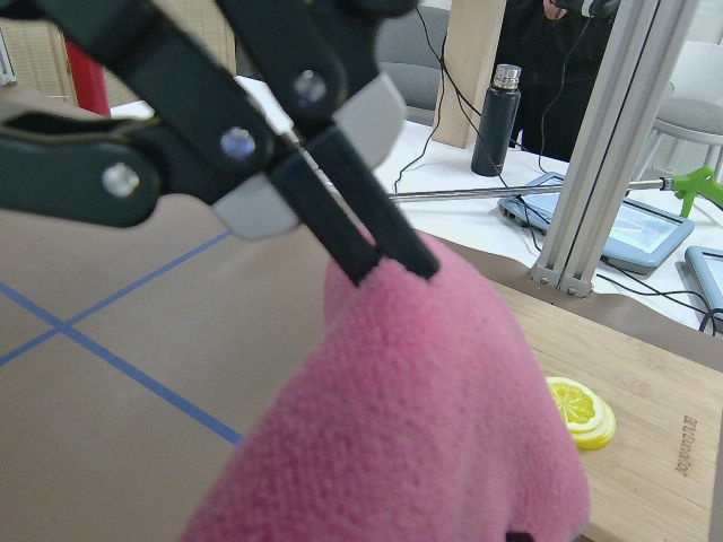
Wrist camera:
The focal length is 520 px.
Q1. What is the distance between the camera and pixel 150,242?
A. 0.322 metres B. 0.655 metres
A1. B

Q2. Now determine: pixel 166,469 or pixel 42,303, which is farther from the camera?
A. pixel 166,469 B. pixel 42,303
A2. B

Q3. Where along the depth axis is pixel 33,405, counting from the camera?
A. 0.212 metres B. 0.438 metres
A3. B

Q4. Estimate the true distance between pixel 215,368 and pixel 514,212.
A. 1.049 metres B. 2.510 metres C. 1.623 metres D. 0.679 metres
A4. D

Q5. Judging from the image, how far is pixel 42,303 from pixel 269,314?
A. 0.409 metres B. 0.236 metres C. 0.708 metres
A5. B

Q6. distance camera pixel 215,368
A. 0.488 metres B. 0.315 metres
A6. A

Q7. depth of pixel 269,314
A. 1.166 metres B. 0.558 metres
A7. B

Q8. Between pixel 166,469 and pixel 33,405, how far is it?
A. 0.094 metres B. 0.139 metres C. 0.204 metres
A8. B

